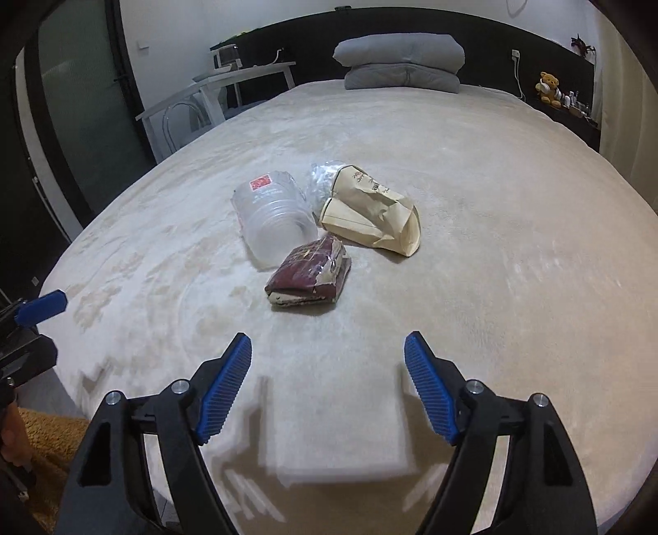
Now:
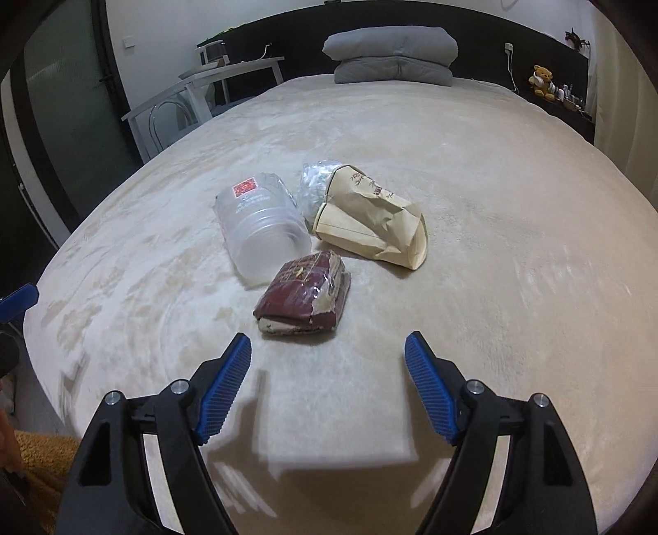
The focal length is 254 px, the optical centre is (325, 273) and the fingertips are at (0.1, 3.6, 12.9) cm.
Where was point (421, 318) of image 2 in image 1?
[412, 296]
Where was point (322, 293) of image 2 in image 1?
[325, 270]
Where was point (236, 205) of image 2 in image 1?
[253, 197]
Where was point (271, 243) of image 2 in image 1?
[282, 230]
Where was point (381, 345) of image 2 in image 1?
[375, 315]
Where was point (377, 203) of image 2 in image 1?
[375, 197]
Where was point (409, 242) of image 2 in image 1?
[401, 229]
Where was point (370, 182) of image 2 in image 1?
[369, 179]
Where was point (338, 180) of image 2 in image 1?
[342, 178]
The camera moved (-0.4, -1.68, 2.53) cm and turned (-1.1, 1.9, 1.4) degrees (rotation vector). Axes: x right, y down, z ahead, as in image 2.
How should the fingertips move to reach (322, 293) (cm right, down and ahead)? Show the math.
Match in image 1: (325, 270)
Lens distortion: small
Corrected for the turn = (325, 270) rotated by (1.1, -1.9, -1.4) degrees = (316, 265)
Parallax in y = 265 - 293 = -28 px
Pixels from centre = 265 - 273 = -8 px
Depth = (focal length × move down - pixels from centre × move ahead) / parallax = (254 × (-1.68) - (-8) × 2.53) / (-28) = (-426.72 - (-20.24)) / (-28) = -406.48 / (-28) = 14.5 cm
Right of the camera = (x - centre x) × depth / focal length = (322 - 325) × 14.5 / 254 = -0.2 cm
Down from the camera = (y - centre y) × depth / focal length = (293 - 273) × 14.5 / 254 = 1.1 cm
From the fingertips = (right, down, depth) - fingertips = (-0.2, 1.1, 14.5) - (0.1, 3.6, 12.9) = (-0.3, -2.5, 1.6) cm
Between the fingers? no
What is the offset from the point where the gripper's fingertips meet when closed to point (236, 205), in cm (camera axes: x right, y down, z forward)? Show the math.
Match in image 1: (253, 197)
Lens distortion: small
Corrected for the turn = (253, 197) rotated by (1.1, -1.9, -1.4) degrees = (241, 193)
Parallax in y = 193 - 205 = -12 px
Pixels from centre = 193 - 273 = -80 px
Depth = (focal length × move down - pixels from centre × move ahead) / parallax = (254 × (-1.68) - (-80) × 2.53) / (-12) = (-426.72 - (-202.4)) / (-12) = -224.32 / (-12) = 18.7 cm
Right of the camera ≈ -7.1 cm
Down from the camera ≈ -5.4 cm
From the fingertips = (right, down, depth) - fingertips = (-7.1, -5.4, 18.7) - (0.1, 3.6, 12.9) = (-7.2, -9.0, 5.8) cm
Between the fingers? no
